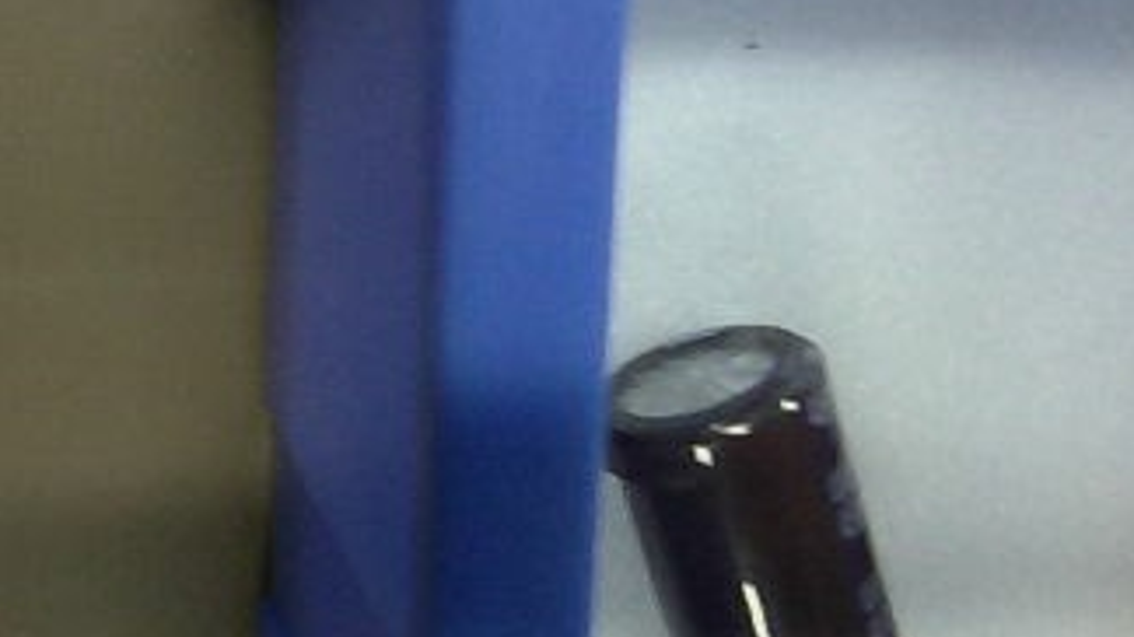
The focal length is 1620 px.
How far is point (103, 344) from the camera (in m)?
0.239
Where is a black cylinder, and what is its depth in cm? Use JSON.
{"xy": [733, 470], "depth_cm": 21.4}
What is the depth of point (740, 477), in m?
0.214
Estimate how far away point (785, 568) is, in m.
0.218
